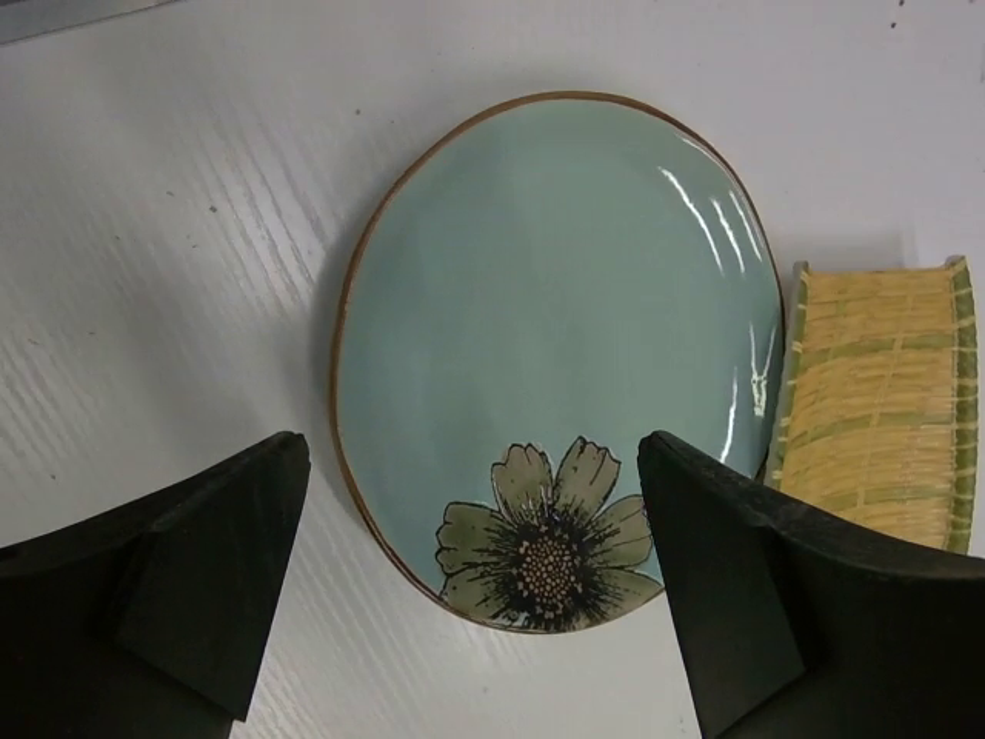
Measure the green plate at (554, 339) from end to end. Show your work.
Physical span ≈ 19.5 cm
Endpoints: (557, 94), (557, 631)
Apparent span = 631 - 94 = 537 px
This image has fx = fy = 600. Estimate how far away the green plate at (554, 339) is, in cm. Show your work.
Distance = focal length · physical span / apparent span = 600 · 19.5 / 537 = 21.8 cm
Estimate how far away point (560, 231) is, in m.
0.22
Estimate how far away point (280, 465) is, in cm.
13.4
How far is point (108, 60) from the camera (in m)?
0.16
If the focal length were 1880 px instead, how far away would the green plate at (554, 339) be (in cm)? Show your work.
Distance = focal length · physical span / apparent span = 1880 · 19.5 / 537 = 68.3 cm
